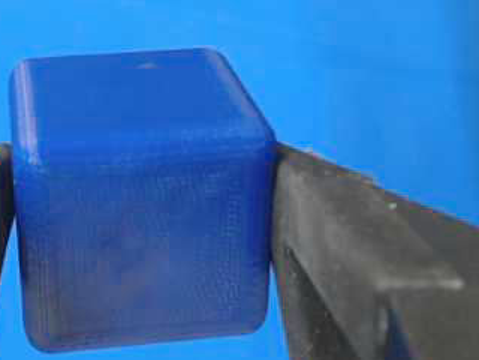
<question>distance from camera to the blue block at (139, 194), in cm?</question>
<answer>13.7 cm</answer>
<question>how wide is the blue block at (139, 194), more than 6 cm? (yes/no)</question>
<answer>no</answer>
